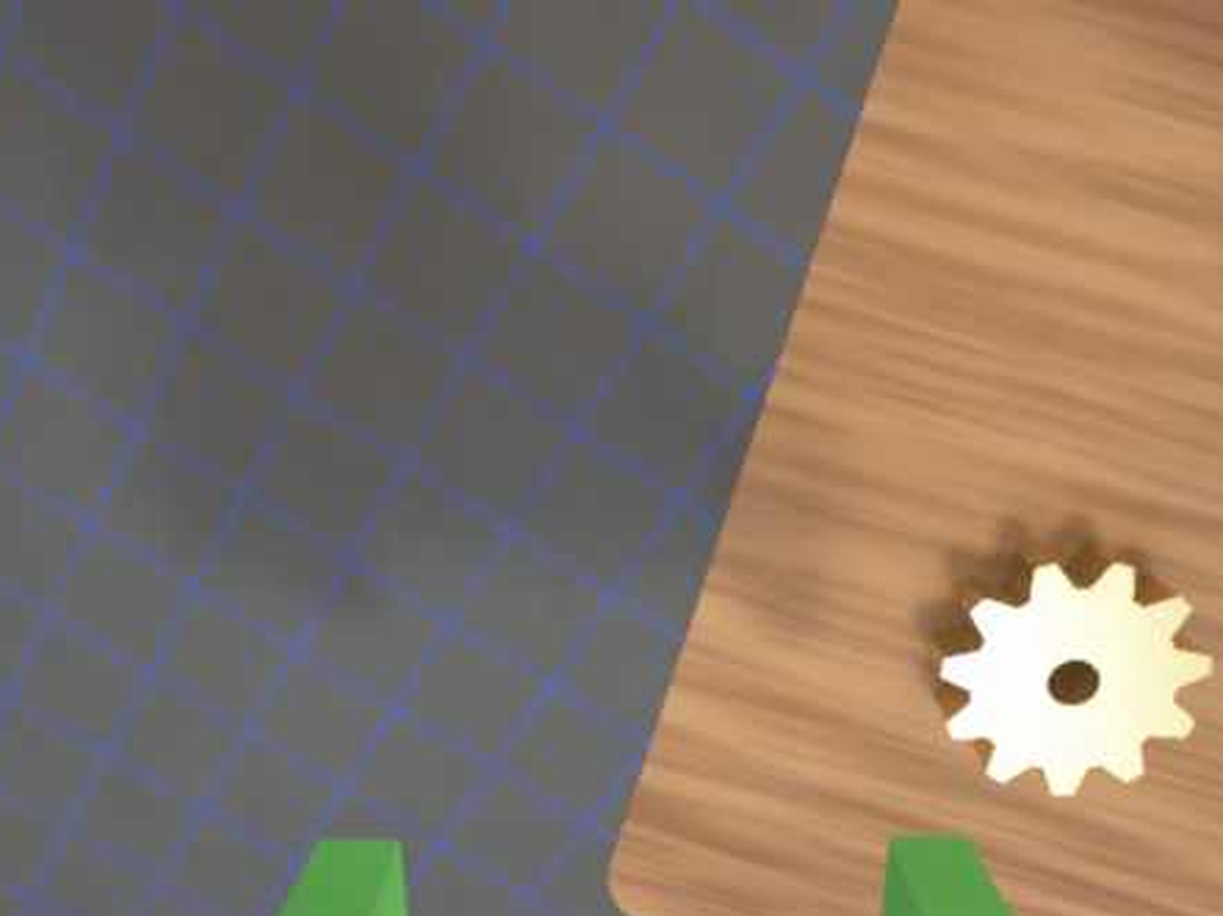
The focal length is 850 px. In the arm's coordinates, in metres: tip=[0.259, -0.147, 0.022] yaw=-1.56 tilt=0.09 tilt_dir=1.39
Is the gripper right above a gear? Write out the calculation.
Gear: at (1080, 695)
Going straight down, the gripper lands at: (662, 702)
Offset right in the picture ≈ 0.084 m
Offset up in the picture ≈ 0.011 m
Picture right, in the arm's axes = (cos(yaw), sin(yaw)) = (cos(-1.56), sin(-1.56)) = (0.011, -1.000)
Picture up, in the arm's axes = (-sin(yaw), cos(yaw)) = (1.000, 0.011)
Move = offset right · picture right + offset up · picture up = 0.084 · (0.011, -1.000) + 0.011 · (1.000, 0.011) = (0.012, -0.084) m
Goal = tip + move = (0.259, -0.147) + (0.012, -0.084) = (0.271, -0.231) m
Distance to move = √(0.012² + (-0.084)²) = 0.085 m
Lined up (within 0.02 m)? 0.085 ≥ 0.02, so no
